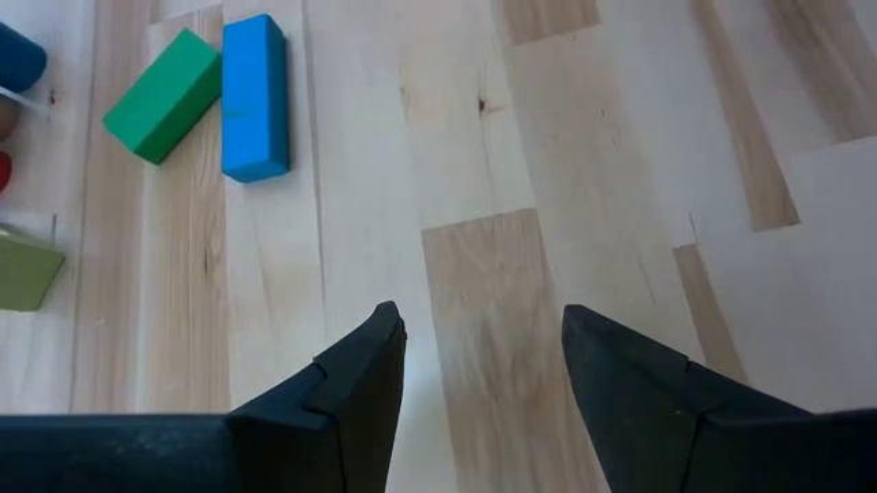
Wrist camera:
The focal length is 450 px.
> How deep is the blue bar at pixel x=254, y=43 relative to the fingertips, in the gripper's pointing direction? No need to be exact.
It's 12 centimetres.
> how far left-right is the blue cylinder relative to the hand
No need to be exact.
Approximately 23 centimetres left.
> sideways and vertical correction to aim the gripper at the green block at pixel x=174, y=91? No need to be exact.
13 centimetres left and 6 centimetres up, then it's aligned.
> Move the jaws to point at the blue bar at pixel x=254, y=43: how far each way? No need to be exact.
Jog 10 centimetres left and 8 centimetres up.
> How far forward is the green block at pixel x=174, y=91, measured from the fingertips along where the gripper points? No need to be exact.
I'd say 12 centimetres.
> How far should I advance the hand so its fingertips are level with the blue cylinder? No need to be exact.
About 16 centimetres along the axis.
